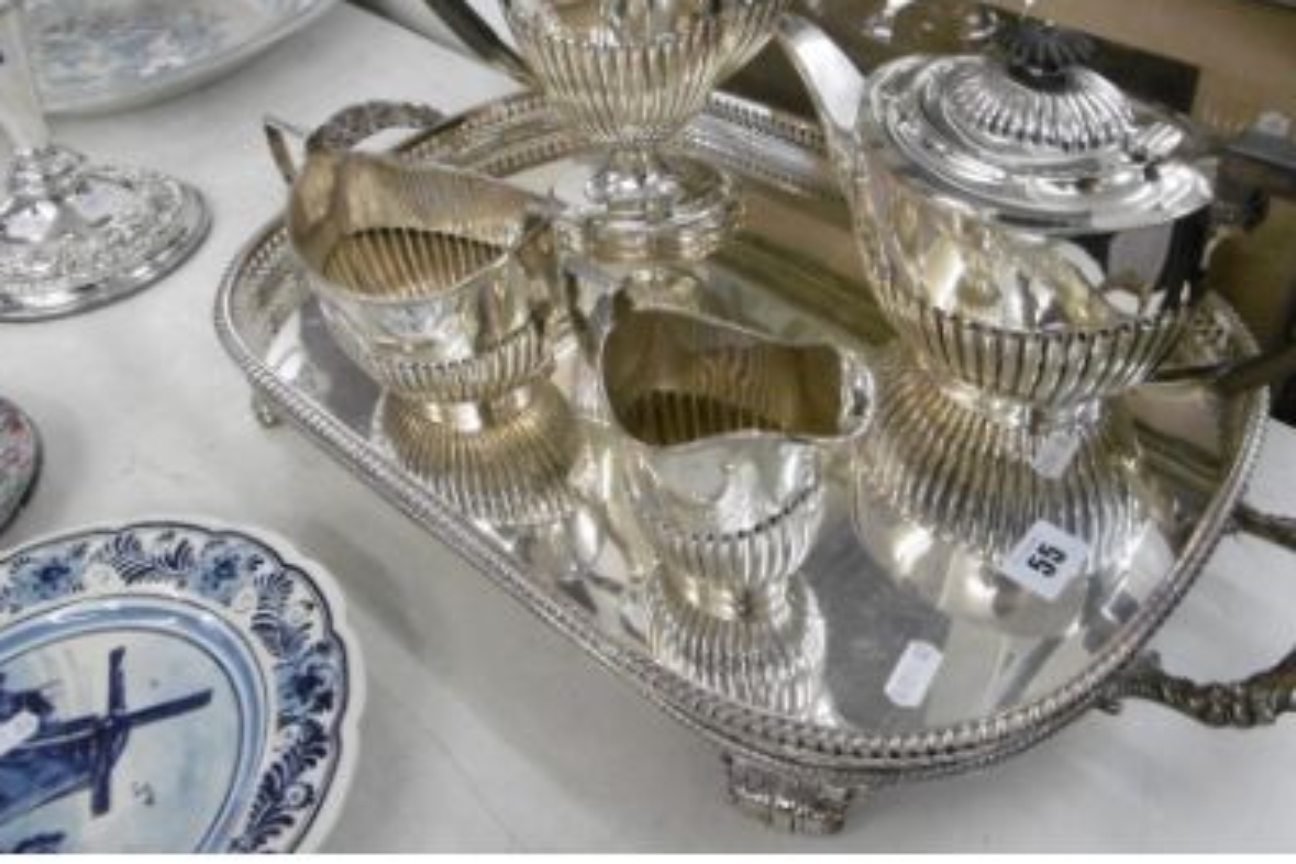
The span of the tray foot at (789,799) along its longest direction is 4.9 cm.
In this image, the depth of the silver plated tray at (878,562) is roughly 71.7 cm.
